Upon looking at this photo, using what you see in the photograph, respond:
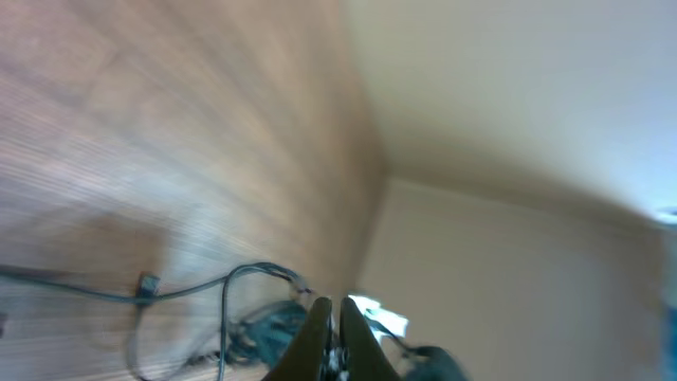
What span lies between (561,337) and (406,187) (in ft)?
1.880

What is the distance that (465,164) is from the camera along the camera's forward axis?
33.74 inches

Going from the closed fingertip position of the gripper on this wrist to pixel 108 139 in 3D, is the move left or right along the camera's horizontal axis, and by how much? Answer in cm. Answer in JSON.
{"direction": "left", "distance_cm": 15.8}

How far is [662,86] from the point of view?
0.484 meters

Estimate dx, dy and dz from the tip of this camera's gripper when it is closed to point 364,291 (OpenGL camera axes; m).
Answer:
(0.076, -0.268, -0.941)

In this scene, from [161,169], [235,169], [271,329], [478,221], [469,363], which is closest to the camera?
[161,169]

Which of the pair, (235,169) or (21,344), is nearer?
(21,344)

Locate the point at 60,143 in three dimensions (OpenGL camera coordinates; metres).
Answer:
(-0.171, 0.029, -0.208)

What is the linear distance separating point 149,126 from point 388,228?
88.9 cm

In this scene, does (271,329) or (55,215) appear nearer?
(55,215)

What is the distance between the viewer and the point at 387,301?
1011 mm

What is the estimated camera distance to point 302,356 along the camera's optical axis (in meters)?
0.061

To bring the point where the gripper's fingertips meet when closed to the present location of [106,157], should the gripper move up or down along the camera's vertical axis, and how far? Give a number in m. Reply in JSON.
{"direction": "up", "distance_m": 0.058}

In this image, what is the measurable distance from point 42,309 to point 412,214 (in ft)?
3.128

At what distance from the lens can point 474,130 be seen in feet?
2.362

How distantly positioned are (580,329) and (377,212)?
601mm

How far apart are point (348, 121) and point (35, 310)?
1.699 feet

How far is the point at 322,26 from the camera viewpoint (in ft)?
1.535

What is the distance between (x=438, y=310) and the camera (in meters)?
0.966

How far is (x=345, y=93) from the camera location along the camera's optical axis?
1.955 ft

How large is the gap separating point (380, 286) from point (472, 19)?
763 mm

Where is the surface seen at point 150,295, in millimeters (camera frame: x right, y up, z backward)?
(-167, -92, -301)

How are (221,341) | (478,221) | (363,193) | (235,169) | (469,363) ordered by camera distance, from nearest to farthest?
(235,169) < (221,341) < (363,193) < (469,363) < (478,221)

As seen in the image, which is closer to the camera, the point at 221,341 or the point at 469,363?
the point at 221,341

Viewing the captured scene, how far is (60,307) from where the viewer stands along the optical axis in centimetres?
23.0

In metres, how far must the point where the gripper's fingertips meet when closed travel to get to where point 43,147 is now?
0.211

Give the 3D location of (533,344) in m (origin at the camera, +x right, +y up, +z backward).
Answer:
(0.503, -0.396, -0.880)
